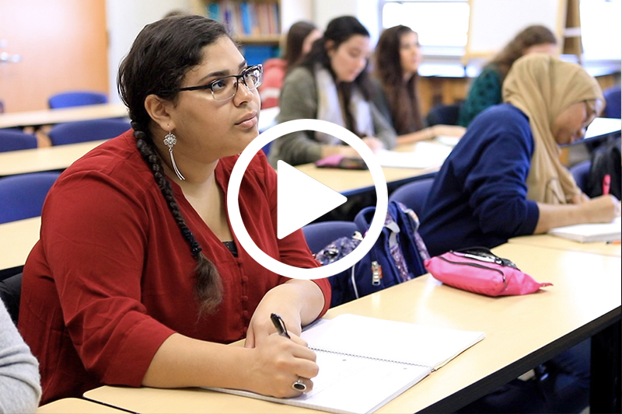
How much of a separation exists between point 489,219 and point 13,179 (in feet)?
5.11

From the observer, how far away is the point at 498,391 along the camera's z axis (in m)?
1.99

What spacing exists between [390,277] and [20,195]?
4.19 feet

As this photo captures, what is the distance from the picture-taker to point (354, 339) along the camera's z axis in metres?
1.47

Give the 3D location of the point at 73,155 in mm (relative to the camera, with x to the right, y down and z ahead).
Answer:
(-1155, -250, 3625)

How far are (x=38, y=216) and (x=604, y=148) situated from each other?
2.39 meters

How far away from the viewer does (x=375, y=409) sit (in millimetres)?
1185

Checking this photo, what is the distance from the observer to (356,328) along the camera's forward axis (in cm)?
154

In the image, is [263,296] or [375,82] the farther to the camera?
[375,82]

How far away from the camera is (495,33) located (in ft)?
20.5

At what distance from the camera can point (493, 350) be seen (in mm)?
1454

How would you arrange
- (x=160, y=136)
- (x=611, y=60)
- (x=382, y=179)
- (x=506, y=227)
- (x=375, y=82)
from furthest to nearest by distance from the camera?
(x=611, y=60), (x=375, y=82), (x=506, y=227), (x=160, y=136), (x=382, y=179)

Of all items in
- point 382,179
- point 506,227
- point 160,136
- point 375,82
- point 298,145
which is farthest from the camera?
point 375,82

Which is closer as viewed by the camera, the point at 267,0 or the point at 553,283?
the point at 553,283

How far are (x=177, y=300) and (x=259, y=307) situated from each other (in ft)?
0.51

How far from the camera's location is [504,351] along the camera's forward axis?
1.45 meters

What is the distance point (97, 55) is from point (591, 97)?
5.76 metres

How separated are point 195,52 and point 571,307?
1.04m

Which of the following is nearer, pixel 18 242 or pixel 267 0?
pixel 18 242

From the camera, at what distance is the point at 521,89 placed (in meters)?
2.53

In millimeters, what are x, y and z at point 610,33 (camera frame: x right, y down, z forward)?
(2124, -1234, 5281)

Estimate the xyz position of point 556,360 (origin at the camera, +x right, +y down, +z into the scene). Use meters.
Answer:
(0.71, 0.45, 2.17)

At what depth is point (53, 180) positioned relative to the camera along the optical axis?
2537mm
